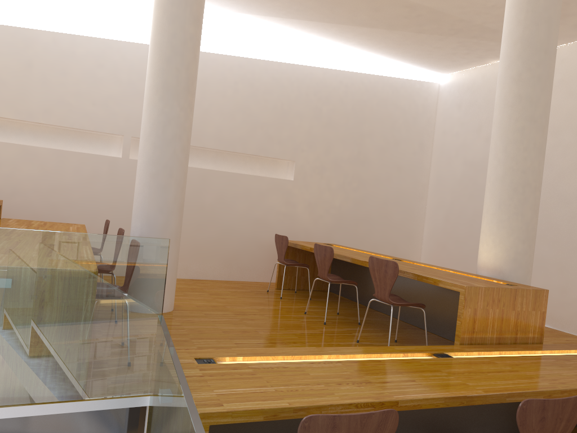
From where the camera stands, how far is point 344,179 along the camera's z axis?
7.00m

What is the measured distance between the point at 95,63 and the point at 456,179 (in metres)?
4.90

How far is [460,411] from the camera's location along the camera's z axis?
3190 millimetres

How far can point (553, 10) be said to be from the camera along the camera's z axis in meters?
3.98

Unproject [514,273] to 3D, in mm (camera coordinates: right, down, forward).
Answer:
(1802, 457, 3990)

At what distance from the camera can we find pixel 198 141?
616cm

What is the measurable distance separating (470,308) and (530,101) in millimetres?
1833

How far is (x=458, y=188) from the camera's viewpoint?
6.97 m

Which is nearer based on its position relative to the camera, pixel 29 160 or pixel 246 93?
pixel 29 160

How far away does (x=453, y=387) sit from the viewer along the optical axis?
2.35m

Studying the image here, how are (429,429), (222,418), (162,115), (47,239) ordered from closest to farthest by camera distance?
(222,418), (47,239), (429,429), (162,115)

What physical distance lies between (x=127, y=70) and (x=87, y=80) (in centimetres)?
46

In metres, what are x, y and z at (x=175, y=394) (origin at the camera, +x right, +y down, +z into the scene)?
(-0.37, 0.58, 1.64)

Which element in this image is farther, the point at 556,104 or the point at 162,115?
the point at 556,104

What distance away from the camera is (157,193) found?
4148 millimetres

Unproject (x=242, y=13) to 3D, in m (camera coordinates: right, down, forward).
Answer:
(-0.54, -2.39, 5.89)

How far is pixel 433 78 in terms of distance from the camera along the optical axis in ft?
25.1

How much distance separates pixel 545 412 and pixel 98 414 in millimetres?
2109

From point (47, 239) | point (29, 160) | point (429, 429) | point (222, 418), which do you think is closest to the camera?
point (222, 418)

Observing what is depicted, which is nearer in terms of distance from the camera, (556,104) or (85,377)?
(85,377)

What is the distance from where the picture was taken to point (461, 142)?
23.0ft

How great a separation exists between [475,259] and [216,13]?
4507mm

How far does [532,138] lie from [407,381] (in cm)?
256
